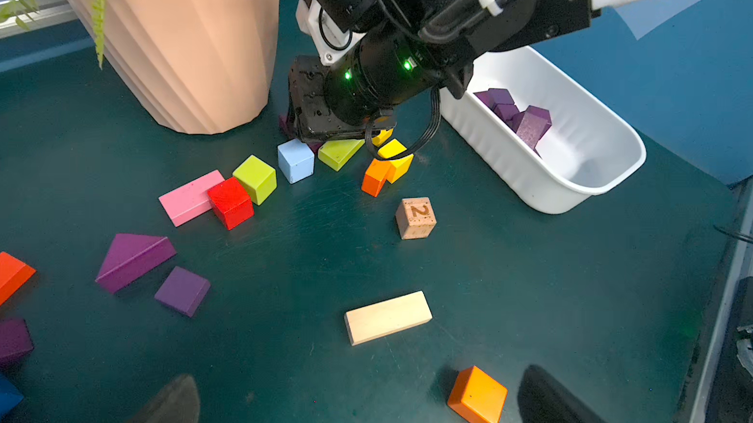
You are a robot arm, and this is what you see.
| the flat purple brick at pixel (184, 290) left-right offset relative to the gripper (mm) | 140 to the left |
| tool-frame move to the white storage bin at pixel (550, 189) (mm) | 211 to the right, then 67 down, then 253 forward |
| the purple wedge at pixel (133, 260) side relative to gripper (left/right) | left |
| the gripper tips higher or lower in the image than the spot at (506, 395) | higher |
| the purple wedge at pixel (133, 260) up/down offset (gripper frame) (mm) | 75 down |
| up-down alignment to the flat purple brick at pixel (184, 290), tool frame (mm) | 97 down |
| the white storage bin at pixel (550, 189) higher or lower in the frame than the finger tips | higher |
